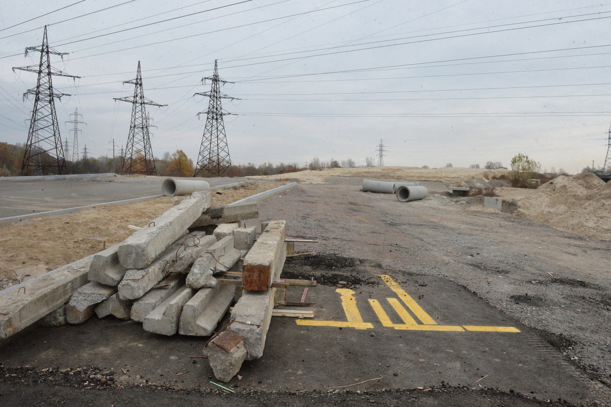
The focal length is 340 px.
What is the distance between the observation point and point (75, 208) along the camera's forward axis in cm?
955

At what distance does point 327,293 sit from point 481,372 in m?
2.67

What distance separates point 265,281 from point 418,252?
19.7 feet

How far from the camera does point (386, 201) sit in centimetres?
2061

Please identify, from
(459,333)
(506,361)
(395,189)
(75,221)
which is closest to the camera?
(506,361)

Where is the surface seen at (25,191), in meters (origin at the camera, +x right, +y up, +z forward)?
(-11.80, 0.50, 14.53)

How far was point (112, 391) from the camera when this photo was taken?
10.3ft

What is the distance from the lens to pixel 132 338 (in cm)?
414

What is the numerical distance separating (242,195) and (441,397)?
49.1 ft

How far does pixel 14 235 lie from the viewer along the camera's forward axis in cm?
694

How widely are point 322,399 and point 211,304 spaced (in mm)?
2003

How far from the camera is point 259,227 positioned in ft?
36.7

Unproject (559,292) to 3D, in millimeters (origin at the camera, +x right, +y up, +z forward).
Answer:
(4686, -1649, 6300)

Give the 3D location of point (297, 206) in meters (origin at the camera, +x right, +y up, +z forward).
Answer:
(-0.37, -0.14, 15.90)

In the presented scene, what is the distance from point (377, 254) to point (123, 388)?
6402mm

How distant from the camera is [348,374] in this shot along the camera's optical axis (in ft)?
11.5

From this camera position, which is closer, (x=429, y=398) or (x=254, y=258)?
(x=429, y=398)

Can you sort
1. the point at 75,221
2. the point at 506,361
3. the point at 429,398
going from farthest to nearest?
the point at 75,221, the point at 506,361, the point at 429,398

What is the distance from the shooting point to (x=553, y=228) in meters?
13.9

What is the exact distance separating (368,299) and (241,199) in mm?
10785

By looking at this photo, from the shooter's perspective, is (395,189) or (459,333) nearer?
(459,333)

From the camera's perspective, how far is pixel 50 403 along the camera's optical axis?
2934 mm
